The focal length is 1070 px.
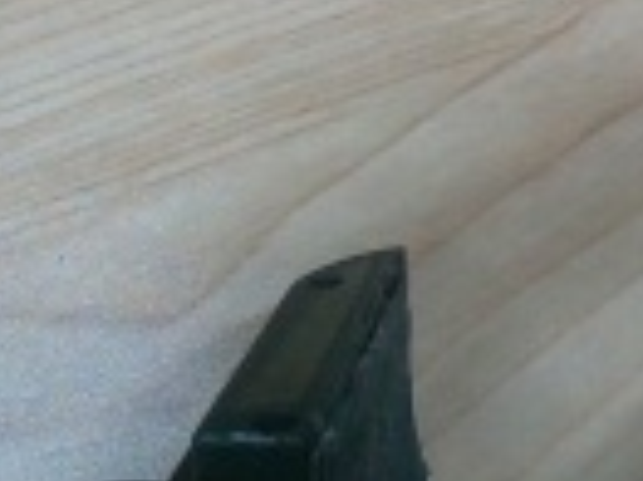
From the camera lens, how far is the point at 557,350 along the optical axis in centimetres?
11.1

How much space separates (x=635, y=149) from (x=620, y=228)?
0.034ft

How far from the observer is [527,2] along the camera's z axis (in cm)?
13.1

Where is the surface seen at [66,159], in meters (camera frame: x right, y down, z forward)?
(-0.028, -0.009, 0.129)

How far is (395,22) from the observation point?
132mm

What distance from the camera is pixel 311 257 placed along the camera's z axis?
0.120 m

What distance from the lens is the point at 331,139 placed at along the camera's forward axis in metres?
0.126

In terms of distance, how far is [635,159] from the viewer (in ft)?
0.391

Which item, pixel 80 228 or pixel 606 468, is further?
pixel 80 228

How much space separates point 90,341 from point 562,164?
0.055 m

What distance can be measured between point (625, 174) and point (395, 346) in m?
0.045

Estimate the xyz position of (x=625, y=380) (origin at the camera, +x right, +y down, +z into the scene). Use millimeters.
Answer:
(32, 15, 108)

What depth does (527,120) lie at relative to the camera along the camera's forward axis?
0.405 ft

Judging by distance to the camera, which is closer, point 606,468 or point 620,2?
point 606,468

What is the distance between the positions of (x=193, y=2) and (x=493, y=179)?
4.3cm

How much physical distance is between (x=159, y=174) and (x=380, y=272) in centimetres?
4.2

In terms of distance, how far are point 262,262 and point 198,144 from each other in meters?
0.017

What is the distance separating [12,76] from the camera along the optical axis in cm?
13.5

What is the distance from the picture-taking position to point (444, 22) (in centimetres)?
13.1

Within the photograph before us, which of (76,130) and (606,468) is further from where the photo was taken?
(76,130)

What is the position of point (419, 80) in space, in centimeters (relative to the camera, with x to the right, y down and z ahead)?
(1.2, -1.9, 12.8)
